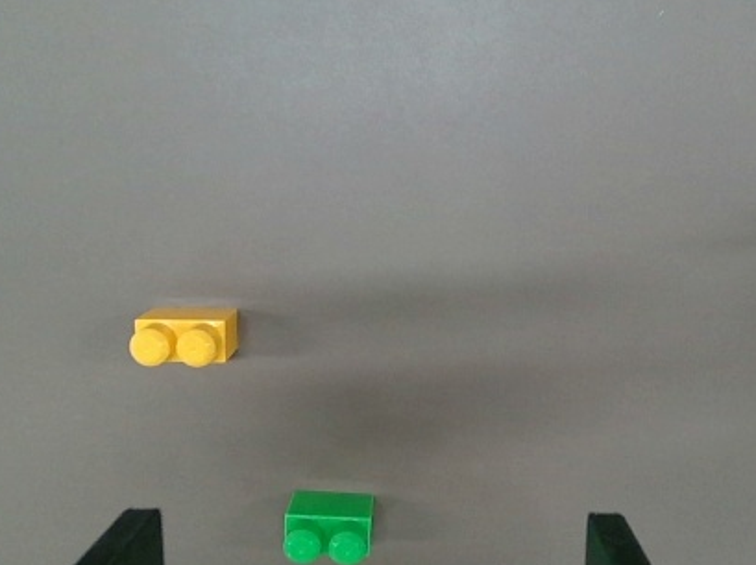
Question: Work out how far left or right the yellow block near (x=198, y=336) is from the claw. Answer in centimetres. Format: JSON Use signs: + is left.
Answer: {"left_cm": 14}

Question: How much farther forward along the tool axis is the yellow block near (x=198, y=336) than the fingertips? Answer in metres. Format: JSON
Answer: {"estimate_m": 0.31}

